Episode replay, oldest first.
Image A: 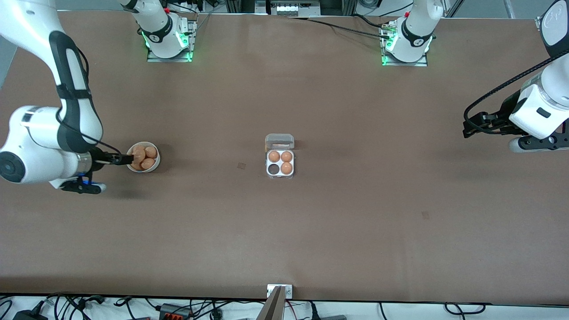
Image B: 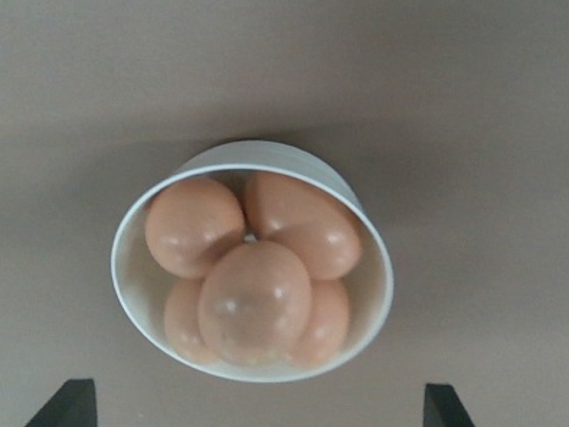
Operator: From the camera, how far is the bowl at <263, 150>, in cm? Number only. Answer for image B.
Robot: 23.1
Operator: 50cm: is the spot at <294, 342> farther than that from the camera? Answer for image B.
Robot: no
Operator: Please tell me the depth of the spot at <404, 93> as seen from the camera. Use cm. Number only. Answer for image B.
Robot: 23.6
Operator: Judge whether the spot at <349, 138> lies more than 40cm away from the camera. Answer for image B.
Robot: no
